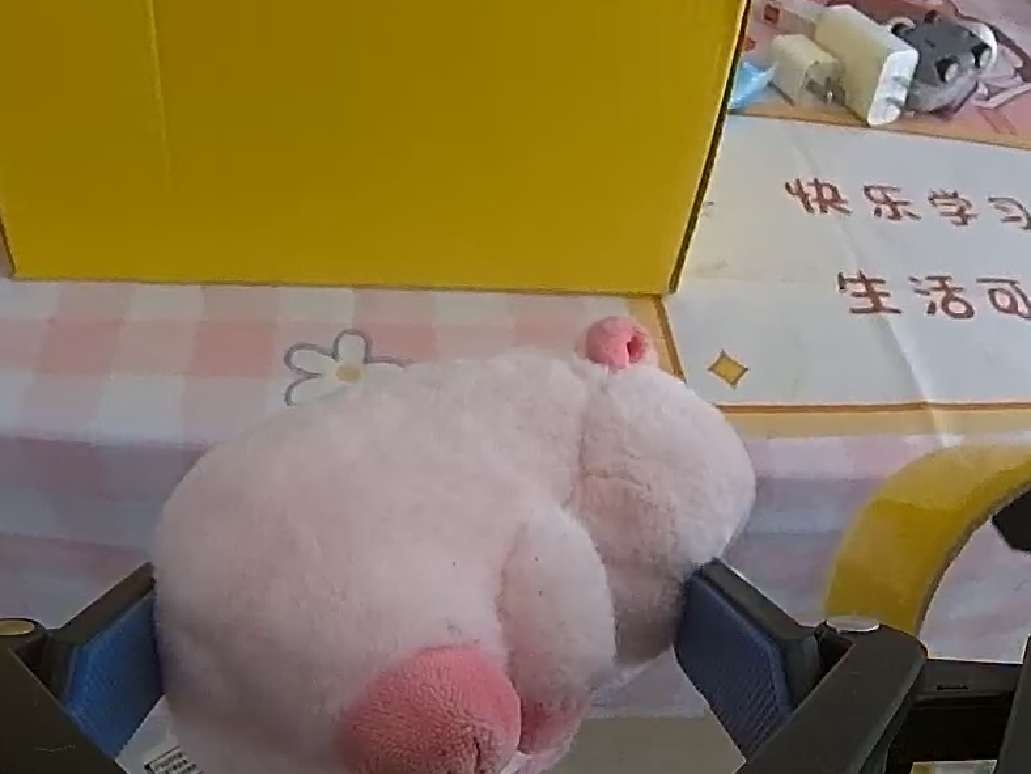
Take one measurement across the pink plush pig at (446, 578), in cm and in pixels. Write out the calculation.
Real size ≈ 5.7 cm
Edges: (290, 411), (579, 721)
Size in pixels = √((579 - 290)² + (721 - 411)²) = 424 px
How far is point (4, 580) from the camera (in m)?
0.32
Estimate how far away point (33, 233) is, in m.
0.31
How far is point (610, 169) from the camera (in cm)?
30.1
